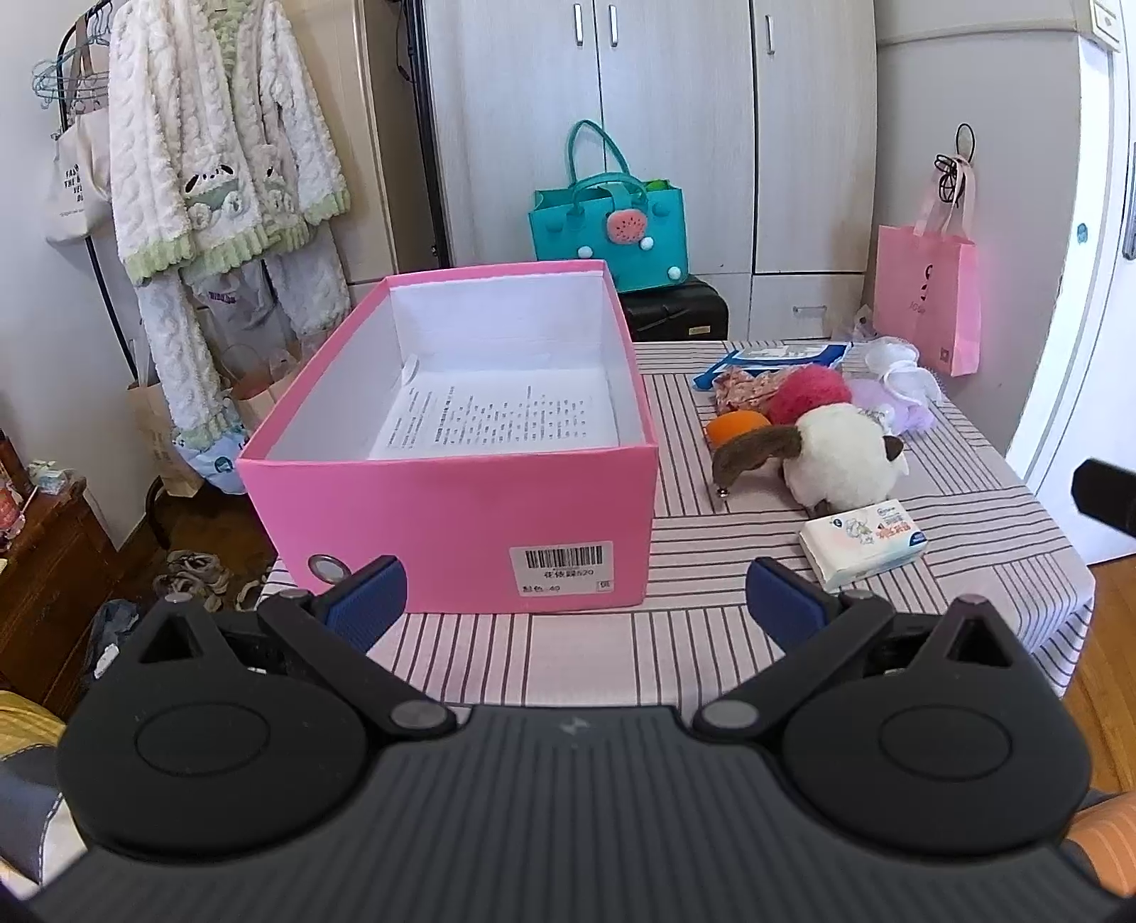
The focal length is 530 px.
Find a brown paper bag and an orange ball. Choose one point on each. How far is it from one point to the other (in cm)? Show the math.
Brown paper bag: pixel (148, 402), depth ≈ 102.5 cm
Orange ball: pixel (735, 418), depth ≈ 37.1 cm
Difference in the image plane ≈ 119.4 cm
Depth difference = 102.5 − 37.1 = 65.4 cm
Straight-line distance = √(difference in the image plane² + depth difference²) = √(119.4² + 65.4²) = 136.1 cm
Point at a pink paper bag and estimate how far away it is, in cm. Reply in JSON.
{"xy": [929, 299], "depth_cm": 86.2}
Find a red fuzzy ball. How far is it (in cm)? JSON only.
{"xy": [814, 385], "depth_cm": 33.7}
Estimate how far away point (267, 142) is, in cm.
82.6
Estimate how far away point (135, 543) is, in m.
1.092
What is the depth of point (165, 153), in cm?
56.6
